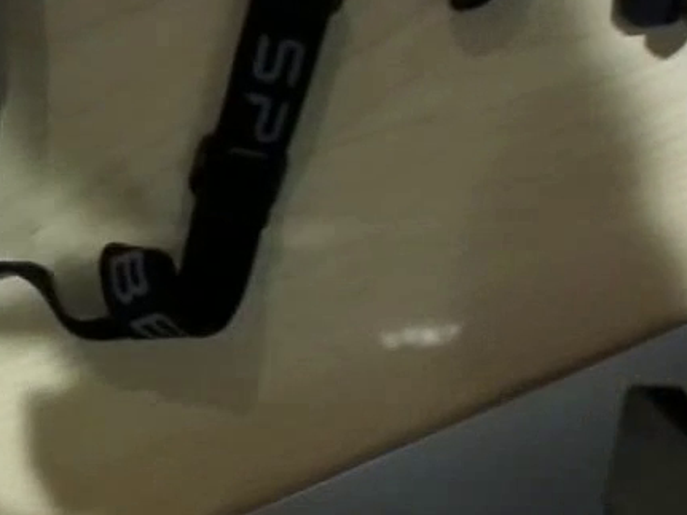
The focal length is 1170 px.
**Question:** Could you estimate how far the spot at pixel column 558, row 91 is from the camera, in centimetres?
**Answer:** about 44 centimetres

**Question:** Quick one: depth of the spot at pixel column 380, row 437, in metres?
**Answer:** about 0.48 metres

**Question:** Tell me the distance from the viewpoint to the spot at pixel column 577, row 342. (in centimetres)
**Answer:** about 48 centimetres

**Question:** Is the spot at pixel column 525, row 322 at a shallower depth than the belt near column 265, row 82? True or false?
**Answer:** false

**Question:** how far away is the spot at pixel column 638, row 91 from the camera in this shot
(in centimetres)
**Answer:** about 45 centimetres

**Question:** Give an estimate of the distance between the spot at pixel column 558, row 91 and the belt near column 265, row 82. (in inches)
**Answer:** about 4 inches

